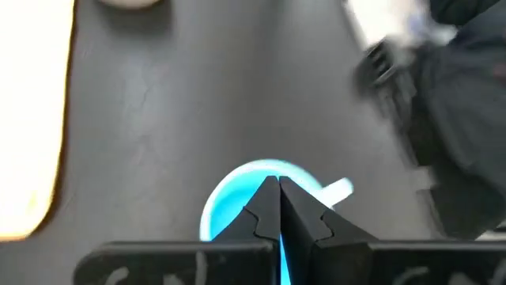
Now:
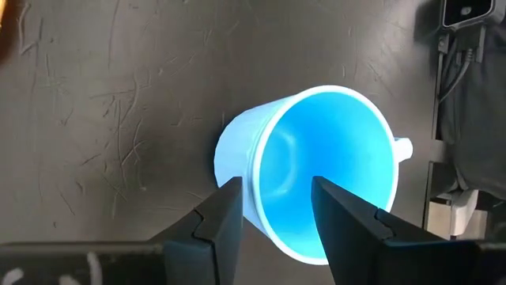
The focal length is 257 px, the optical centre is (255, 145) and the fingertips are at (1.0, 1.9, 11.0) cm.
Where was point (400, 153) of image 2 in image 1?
[328, 197]
